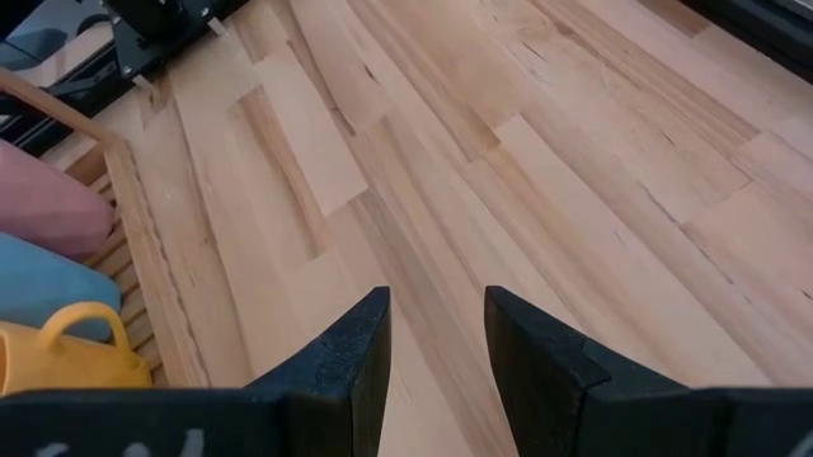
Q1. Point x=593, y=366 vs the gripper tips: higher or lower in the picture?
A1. lower

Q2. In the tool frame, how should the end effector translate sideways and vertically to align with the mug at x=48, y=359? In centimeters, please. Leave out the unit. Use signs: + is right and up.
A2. -21.3, -9.5

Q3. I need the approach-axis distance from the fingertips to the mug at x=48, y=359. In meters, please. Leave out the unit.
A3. 0.097

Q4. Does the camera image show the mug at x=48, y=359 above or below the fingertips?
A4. below

